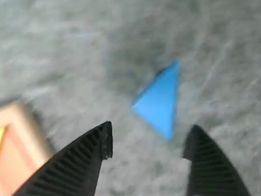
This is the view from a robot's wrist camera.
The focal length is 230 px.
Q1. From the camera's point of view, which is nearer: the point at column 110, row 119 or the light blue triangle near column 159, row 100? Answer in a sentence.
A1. Looking at the point at column 110, row 119 and the light blue triangle near column 159, row 100, what sits nearer the lens is the light blue triangle near column 159, row 100.

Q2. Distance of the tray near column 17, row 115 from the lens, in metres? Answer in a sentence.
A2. The z-distance from the camera to the tray near column 17, row 115 is 0.146 metres.

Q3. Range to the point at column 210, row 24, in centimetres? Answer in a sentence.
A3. The distance from the camera to the point at column 210, row 24 is 12.6 centimetres.

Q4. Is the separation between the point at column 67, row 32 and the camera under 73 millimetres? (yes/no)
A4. No.

